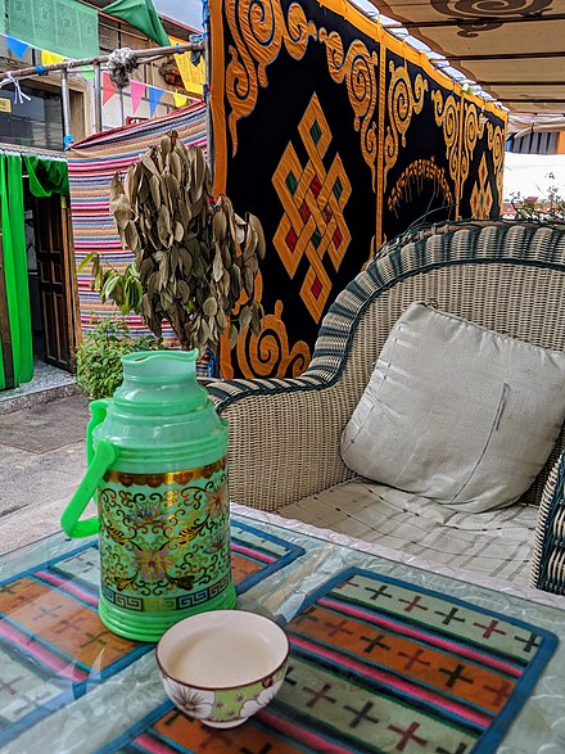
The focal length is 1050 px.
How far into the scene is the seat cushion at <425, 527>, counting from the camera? The camera is 64.1 in from the seat cushion at <425, 527>.
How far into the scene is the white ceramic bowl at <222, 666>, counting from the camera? The camera is 39.4 in from the white ceramic bowl at <222, 666>.
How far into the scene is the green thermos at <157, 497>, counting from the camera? The camera is 41.6 in from the green thermos at <157, 497>.
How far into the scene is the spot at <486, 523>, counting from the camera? The camera is 64.3 in from the spot at <486, 523>.
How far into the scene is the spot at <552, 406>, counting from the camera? The camera is 64.3 in from the spot at <552, 406>.
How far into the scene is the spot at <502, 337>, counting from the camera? The camera is 67.1 in from the spot at <502, 337>.
